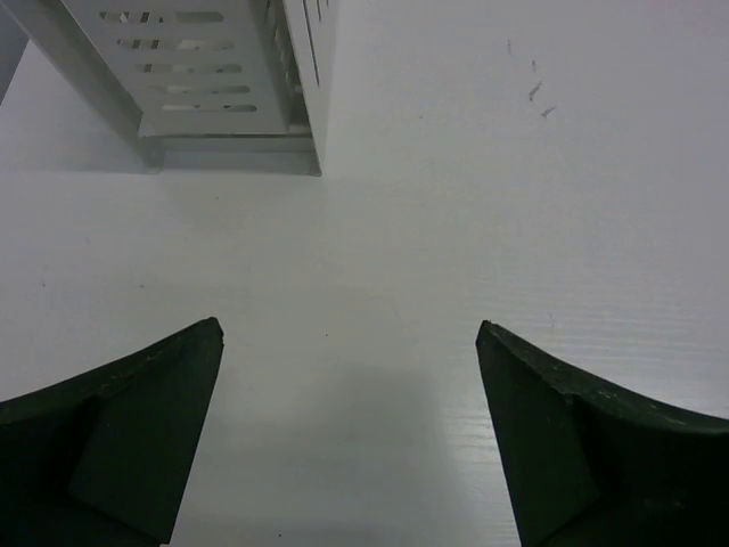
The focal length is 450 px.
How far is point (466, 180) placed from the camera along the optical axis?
256 mm

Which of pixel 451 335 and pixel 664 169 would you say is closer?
pixel 451 335

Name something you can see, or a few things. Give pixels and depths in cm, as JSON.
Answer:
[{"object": "box", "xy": [216, 68], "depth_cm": 19.9}]

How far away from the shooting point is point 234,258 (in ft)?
0.804

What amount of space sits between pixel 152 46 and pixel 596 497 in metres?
0.222

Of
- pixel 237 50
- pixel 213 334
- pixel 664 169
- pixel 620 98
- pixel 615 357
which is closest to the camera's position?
pixel 213 334

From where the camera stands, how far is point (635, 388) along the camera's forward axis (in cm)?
20.9

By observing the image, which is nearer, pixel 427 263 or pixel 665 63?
pixel 427 263

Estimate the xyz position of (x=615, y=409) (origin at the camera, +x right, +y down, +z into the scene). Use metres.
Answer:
(0.041, 0.023, 0.074)

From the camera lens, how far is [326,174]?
262 mm

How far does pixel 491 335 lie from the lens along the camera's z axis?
0.436 ft

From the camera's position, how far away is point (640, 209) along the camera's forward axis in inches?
9.59

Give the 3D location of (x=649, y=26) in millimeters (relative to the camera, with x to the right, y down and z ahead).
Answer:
(187, -164, 293)

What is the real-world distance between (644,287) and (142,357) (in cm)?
23.0

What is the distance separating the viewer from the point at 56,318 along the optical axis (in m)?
0.237

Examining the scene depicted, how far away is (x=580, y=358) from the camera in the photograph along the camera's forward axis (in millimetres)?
215

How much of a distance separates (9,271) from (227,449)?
165mm

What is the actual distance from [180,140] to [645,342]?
0.272m
